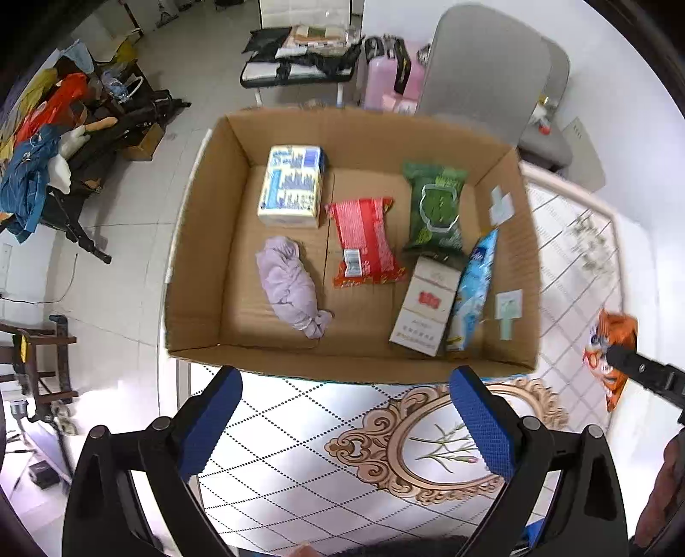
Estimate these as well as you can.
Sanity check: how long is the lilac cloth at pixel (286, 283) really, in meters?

Roughly 0.118 meters

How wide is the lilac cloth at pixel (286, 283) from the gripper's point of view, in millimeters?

Roughly 48 millimeters

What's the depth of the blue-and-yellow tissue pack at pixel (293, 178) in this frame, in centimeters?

Roughly 26.3 centimeters

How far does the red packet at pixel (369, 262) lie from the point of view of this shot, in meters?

Roughly 0.279 meters

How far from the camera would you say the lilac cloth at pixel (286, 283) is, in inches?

Roughly 9.9 inches

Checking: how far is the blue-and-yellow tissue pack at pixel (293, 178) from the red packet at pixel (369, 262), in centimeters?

Roughly 12.3 centimeters

